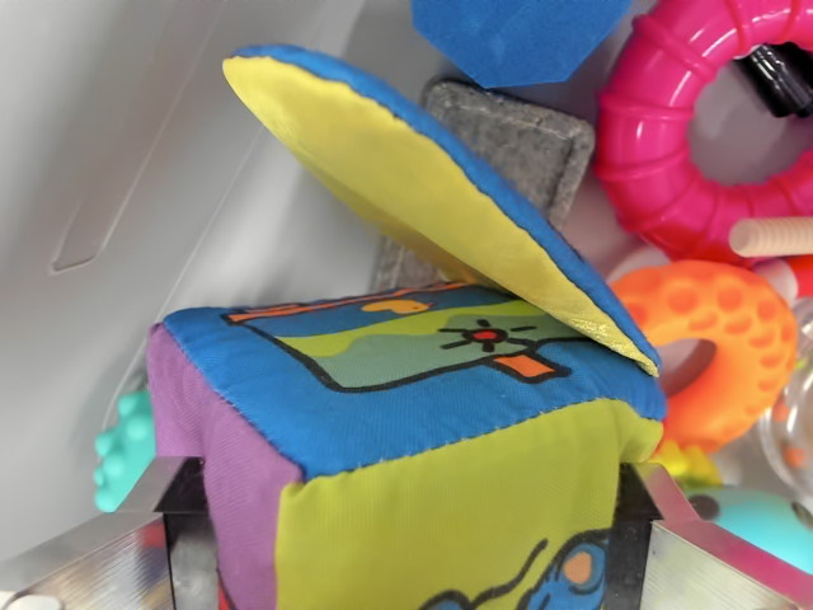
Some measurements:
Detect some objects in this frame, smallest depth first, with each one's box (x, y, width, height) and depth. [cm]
- blue polygonal object: [413, 0, 218, 88]; 15.6 cm
- teal bumpy toy: [94, 390, 61, 122]; 18.7 cm
- pink ring toy: [596, 0, 217, 264]; 18.8 cm
- gray felt block: [373, 81, 222, 210]; 18.9 cm
- orange ring toy: [612, 261, 184, 191]; 19.2 cm
- black plastic part: [737, 43, 76, 75]; 19.6 cm
- blue polygonal object: [689, 488, 124, 86]; 20.5 cm

